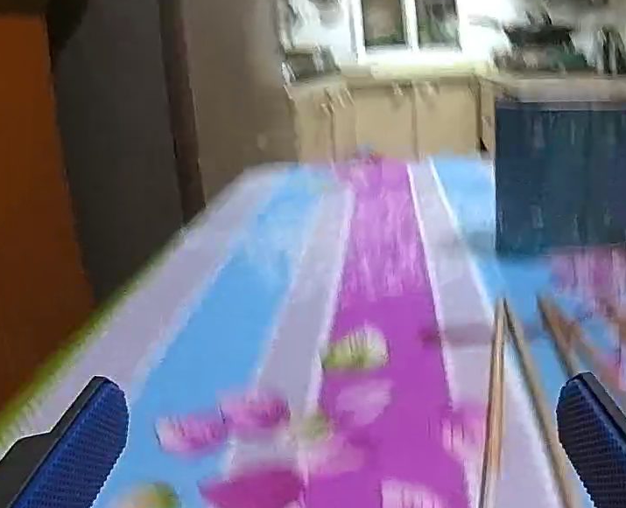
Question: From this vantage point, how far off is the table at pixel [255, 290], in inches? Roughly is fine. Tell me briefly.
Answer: Roughly 18 in from the viewpoint.

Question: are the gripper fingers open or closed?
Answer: open, spread wide apart

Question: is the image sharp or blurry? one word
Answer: blurry

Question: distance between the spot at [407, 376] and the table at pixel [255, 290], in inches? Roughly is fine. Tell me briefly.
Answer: ~7 in

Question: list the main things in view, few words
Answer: striped floral tablecloth, thin wooden sticks, dark blue box-like object, cabinets, window, gripper fingers

